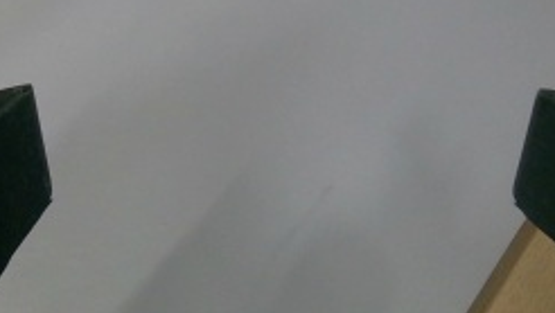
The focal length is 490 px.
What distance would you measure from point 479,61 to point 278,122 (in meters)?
0.07

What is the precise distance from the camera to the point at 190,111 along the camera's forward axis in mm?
152

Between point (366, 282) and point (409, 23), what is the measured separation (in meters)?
0.09

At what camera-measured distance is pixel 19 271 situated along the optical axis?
0.427ft

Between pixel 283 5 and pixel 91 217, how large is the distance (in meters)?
0.10

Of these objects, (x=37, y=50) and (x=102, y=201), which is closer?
(x=102, y=201)

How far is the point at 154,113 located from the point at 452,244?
0.09 m

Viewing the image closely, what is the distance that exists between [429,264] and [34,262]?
10.4 cm

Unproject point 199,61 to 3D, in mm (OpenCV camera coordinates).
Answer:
(-26, -32, 162)

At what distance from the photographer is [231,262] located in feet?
0.42

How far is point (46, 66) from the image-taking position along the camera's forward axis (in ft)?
0.54

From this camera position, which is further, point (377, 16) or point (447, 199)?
point (377, 16)

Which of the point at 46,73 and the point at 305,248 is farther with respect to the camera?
the point at 46,73

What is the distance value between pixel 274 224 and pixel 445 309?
46 millimetres

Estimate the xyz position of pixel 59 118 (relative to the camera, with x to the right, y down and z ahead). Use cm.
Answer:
(-7.0, -1.2, 15.3)

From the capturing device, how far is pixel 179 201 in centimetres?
13.8

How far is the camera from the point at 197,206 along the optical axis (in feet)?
0.45

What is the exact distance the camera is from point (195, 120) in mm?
151

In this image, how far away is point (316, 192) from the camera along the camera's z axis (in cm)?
13.8

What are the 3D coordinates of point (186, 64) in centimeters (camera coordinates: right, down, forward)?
(-3.1, -3.1, 16.2)

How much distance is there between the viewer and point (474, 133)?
5.71 inches
